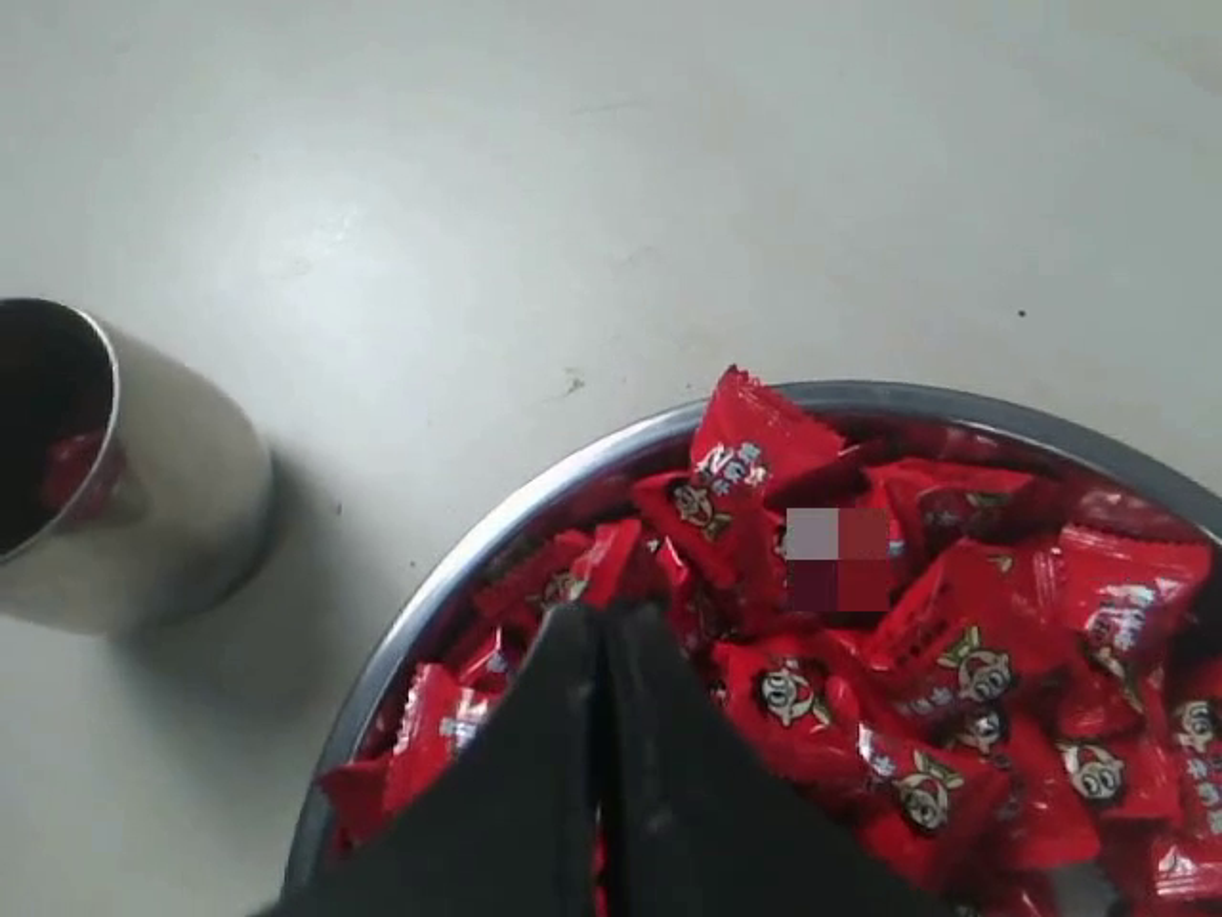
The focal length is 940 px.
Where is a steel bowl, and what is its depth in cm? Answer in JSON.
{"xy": [1127, 491], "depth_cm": 19.9}
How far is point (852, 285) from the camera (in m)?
0.268
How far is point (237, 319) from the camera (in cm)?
30.5
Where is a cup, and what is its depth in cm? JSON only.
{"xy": [134, 469], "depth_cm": 21.1}
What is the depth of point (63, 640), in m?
0.274
